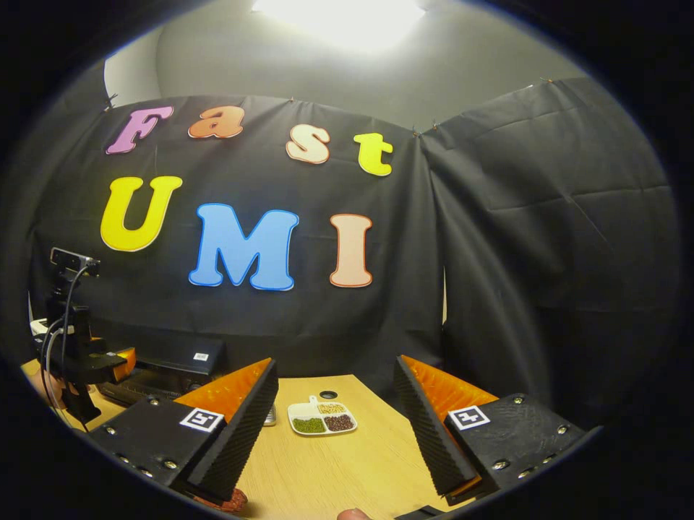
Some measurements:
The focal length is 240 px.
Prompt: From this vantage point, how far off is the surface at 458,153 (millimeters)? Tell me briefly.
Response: From the viewpoint of this photo, the surface at 458,153 is 900mm away.

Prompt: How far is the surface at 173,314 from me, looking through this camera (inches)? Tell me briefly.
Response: From the lens, the surface at 173,314 is about 22.1in away.

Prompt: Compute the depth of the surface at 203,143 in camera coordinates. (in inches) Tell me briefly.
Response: The surface at 203,143 appears at a camera distance of 26.6in.

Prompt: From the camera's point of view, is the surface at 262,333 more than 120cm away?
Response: no

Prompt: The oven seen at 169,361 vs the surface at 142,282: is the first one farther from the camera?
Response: no

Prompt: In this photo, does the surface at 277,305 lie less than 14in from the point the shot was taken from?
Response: no

